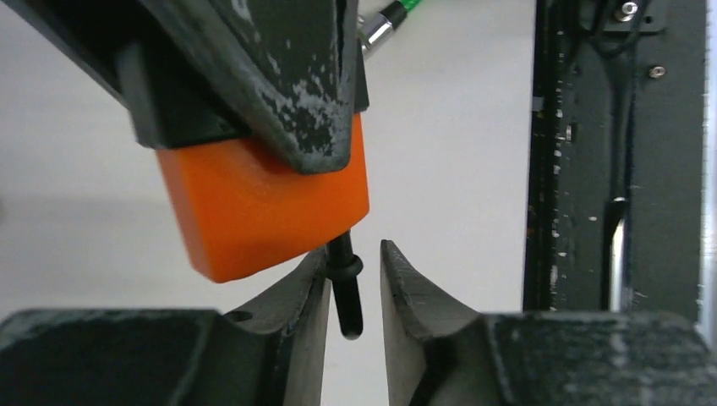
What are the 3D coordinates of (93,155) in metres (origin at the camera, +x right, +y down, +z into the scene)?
(-0.230, -0.042, 0.310)

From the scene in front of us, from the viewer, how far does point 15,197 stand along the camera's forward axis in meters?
0.311

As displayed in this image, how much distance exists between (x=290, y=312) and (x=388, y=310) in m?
0.040

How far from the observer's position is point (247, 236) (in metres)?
0.064

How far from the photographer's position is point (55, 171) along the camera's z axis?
1.018 feet

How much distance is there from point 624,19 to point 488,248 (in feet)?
0.708

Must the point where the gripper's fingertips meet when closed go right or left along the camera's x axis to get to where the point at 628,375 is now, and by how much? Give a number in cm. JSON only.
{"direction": "right", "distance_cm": 2.5}

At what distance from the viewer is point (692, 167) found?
11.60 inches

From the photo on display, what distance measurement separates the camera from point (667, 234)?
295mm

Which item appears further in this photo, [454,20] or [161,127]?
[454,20]

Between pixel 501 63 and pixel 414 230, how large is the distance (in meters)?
0.158

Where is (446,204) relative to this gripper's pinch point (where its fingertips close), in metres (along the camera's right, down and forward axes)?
(0.074, -0.017, 0.155)

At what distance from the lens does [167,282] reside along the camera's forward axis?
1.012 ft

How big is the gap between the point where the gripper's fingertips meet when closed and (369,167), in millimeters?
163

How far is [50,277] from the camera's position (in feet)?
1.019

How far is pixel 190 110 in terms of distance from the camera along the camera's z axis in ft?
0.177

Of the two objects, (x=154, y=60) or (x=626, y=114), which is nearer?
(x=154, y=60)

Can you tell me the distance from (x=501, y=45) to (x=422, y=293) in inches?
11.18

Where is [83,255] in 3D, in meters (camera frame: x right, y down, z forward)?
(-0.239, 0.044, 0.310)

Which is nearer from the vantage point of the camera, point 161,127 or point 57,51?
point 161,127

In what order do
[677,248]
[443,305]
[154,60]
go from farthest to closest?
[677,248] → [443,305] → [154,60]

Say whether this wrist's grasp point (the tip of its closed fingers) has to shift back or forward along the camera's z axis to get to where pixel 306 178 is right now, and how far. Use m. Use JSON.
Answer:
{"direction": "back", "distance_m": 0.082}

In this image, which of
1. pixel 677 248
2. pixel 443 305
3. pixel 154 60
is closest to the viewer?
pixel 154 60

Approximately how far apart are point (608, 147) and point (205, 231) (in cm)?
33.5

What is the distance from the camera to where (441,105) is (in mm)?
304

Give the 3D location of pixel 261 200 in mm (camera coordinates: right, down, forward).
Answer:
(-17, -1, 63)

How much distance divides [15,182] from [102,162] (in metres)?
0.078
